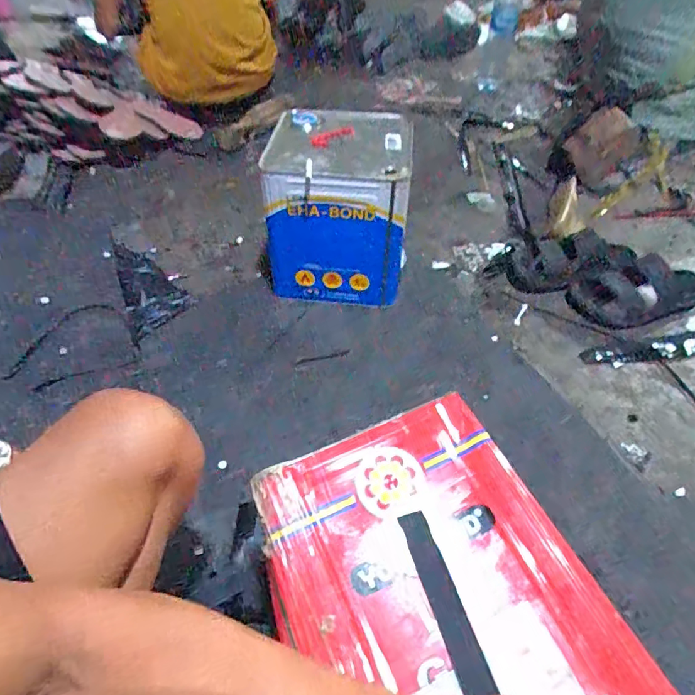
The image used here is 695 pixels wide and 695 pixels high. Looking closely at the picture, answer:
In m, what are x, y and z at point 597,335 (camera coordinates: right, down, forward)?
(0.453, -0.021, 0.881)

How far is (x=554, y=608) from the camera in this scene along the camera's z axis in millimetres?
403

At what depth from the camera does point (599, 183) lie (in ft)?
3.893

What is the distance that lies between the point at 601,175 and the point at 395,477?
1076mm

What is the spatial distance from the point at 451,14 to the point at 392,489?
199.5 cm

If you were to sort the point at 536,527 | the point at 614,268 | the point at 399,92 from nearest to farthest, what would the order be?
the point at 536,527 < the point at 614,268 < the point at 399,92

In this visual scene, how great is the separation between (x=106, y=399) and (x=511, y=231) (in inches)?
39.05

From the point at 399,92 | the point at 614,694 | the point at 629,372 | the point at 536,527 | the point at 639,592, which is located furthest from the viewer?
the point at 399,92

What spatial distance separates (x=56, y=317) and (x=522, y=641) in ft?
2.878

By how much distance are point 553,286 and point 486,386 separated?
0.305 m

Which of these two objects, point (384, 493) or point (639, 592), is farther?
point (639, 592)

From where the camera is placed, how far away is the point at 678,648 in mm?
558

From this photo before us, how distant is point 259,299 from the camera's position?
0.921 meters

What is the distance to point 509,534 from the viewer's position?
44.2 cm

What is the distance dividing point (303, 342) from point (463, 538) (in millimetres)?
551

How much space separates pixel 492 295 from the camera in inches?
37.56

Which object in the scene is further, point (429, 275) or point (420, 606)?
point (429, 275)

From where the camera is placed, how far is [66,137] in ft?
4.089

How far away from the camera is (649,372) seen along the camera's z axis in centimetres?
84.4

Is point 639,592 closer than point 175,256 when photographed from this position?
Yes

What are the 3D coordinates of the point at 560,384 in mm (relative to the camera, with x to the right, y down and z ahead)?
(361, 63, 824)

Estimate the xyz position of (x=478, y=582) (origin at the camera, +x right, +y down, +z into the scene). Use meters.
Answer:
(0.114, 0.205, 0.423)

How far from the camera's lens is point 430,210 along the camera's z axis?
125.2cm
